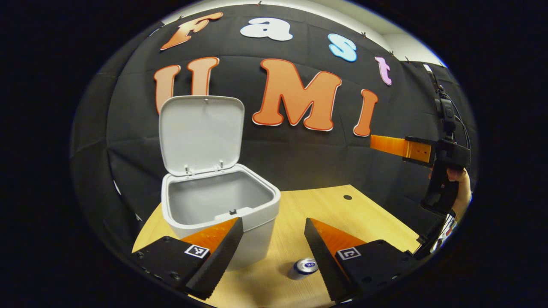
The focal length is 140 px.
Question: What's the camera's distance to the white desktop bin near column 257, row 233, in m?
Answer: 0.231 m

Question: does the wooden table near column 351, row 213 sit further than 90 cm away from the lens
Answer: nope

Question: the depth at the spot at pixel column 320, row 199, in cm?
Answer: 70.5 cm

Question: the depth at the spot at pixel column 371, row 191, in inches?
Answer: 35.4 in

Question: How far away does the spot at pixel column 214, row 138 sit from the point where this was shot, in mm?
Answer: 318 mm

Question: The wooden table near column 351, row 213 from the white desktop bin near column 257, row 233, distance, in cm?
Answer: 56.1 cm

